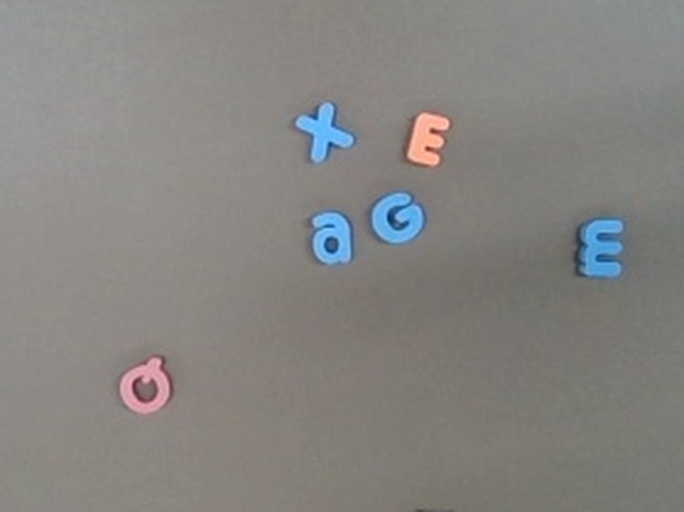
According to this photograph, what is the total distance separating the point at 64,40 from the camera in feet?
1.94

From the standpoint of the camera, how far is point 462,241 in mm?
642

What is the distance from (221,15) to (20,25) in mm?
131

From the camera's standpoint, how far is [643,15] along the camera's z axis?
633 mm

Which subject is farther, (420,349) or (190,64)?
(420,349)

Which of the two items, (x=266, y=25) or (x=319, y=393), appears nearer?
(x=266, y=25)

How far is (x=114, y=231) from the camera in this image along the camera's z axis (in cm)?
61.4

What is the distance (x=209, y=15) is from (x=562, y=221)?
10.48 inches

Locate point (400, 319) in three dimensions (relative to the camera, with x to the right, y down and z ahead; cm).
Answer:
(3.7, 4.1, 64.6)

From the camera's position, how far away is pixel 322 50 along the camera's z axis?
612 millimetres

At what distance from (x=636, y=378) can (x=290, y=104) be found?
0.963 feet

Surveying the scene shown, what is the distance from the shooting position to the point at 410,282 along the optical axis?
643 millimetres

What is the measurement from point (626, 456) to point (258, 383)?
0.25m

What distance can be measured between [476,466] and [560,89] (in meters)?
0.26

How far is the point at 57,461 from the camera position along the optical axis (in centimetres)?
63.4

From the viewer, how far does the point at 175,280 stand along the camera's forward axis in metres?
0.62

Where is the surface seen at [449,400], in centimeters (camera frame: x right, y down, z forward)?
(7.0, 9.6, 65.9)

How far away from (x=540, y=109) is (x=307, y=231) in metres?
0.17

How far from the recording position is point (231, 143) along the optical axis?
614mm

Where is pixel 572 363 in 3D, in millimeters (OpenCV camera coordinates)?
(150, 70, 665)

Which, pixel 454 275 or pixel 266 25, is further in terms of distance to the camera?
pixel 454 275
